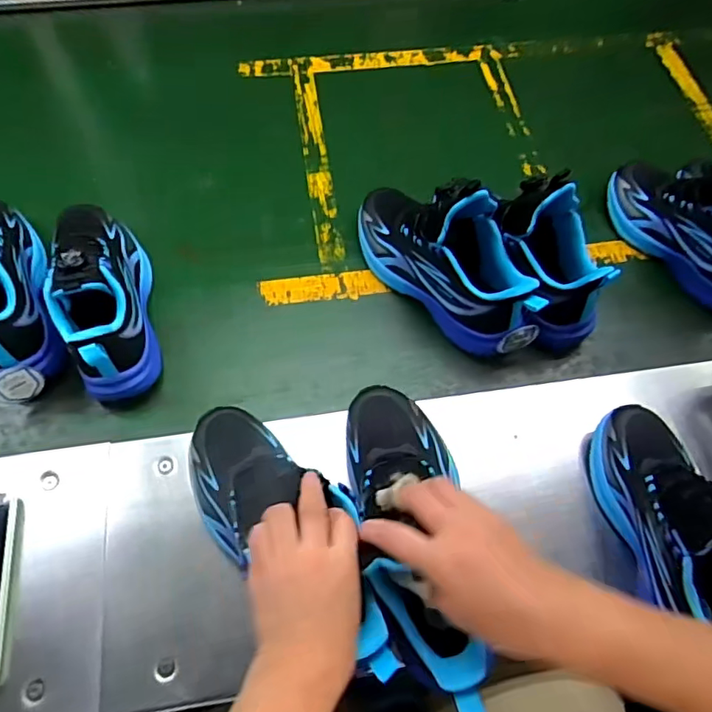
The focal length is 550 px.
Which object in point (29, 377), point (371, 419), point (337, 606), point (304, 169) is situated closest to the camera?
point (337, 606)

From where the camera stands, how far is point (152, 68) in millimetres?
970

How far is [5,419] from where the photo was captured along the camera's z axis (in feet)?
1.888

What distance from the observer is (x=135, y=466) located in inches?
21.05

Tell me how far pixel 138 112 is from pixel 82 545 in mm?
806

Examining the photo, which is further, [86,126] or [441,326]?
[86,126]

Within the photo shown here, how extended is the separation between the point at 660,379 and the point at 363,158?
475 millimetres

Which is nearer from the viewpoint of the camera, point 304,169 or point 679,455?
point 679,455

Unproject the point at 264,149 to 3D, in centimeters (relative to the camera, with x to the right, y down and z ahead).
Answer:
(-12.9, -29.1, 77.4)

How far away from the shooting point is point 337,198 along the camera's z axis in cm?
72.5

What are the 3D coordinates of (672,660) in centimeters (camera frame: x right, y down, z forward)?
(17.8, 17.1, 30.9)

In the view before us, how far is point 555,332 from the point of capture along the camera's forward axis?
60.0 centimetres

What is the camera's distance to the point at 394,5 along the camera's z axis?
0.931 meters

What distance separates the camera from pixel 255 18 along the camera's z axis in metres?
0.932

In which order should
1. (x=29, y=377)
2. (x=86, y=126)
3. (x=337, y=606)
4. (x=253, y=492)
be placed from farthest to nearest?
1. (x=86, y=126)
2. (x=29, y=377)
3. (x=253, y=492)
4. (x=337, y=606)

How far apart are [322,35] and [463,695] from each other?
0.998m

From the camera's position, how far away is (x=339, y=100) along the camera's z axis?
81.8 centimetres

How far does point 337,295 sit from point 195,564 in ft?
1.086

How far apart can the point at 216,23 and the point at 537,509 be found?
914 mm

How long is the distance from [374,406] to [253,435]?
11.2 cm

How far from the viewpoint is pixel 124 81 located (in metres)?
0.977

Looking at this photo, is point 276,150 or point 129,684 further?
point 276,150

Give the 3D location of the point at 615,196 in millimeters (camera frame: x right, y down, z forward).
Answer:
(327, -201, 694)
